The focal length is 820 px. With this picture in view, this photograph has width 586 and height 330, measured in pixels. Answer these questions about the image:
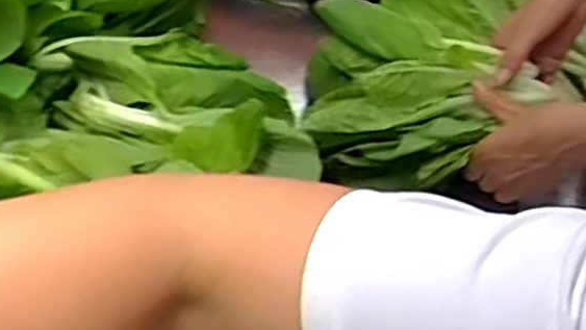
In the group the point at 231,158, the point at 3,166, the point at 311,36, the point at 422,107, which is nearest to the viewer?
the point at 3,166

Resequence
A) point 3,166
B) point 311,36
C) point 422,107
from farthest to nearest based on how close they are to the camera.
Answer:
point 311,36 → point 422,107 → point 3,166

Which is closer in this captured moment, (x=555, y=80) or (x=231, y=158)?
(x=231, y=158)

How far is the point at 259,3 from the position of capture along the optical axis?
2.911 ft

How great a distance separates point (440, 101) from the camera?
710 mm

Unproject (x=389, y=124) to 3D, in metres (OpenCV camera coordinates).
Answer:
(0.082, -0.034, 0.700)

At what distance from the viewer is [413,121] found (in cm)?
70.5

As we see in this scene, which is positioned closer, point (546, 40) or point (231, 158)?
point (231, 158)

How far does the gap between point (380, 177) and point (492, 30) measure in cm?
18.1

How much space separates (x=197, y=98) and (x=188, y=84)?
0.014 meters

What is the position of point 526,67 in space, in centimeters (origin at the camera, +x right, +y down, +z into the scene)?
(20.0, -8.4, 71.3)

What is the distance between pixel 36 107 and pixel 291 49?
356 mm

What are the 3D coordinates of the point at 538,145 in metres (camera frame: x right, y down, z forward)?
(0.191, -0.016, 0.651)

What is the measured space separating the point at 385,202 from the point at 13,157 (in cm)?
36.3

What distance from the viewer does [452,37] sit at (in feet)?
2.354

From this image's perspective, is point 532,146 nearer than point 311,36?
Yes

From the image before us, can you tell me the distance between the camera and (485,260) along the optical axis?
0.270m

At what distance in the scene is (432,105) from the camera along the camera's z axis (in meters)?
0.709

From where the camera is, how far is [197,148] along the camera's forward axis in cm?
64.2

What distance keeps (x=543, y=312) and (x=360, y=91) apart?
18.23 inches

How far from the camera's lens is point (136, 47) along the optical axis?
27.25 inches

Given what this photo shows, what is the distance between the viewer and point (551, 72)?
0.751 metres

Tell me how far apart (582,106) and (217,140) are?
278mm
